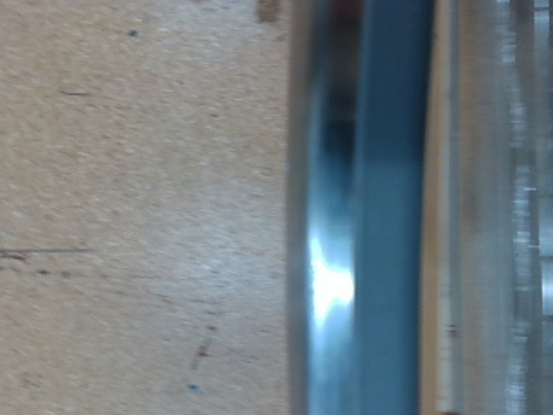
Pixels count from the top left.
The spot at pixel (244,315) lies at roughly 29.7 cm from the camera.
The direct distance between the spot at pixel (244,315) and the spot at pixel (222,341) works out to 1.9 cm.
A straight line from the spot at pixel (165,102) to the spot at pixel (213,19) would be 5.1 cm long.
In camera coordinates, the spot at pixel (165,102) has a depth of 28.8 cm.
As far as I can tell, the spot at pixel (222,341) is 29.8 cm from the camera.
The spot at pixel (26,301) and the spot at pixel (30,279) sit about 1.3 cm from each other.
As far as I can tell, the spot at pixel (30,279) is 29.6 cm from the camera.
